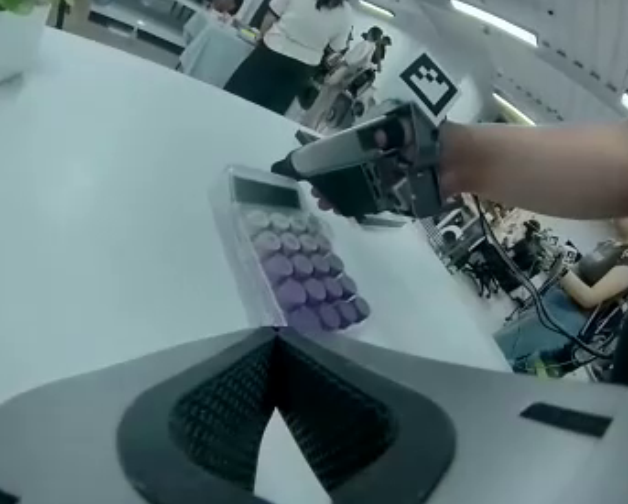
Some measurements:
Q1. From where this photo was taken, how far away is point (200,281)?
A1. The camera is 17.0 cm from point (200,281).

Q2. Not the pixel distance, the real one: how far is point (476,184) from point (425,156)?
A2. Around 8.3 cm, point to point.

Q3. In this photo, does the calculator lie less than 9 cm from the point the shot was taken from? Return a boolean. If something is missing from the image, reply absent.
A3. false

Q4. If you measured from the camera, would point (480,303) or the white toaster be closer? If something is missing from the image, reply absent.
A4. absent

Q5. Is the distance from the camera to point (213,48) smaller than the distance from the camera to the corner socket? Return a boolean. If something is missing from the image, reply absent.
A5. absent

